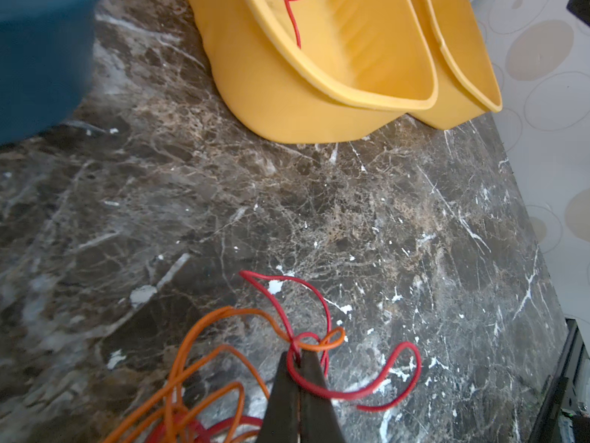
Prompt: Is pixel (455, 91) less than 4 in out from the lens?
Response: No

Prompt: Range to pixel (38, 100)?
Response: It's roughly 8.0 cm from the lens.

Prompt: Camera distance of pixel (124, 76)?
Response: Roughly 12.4 cm.

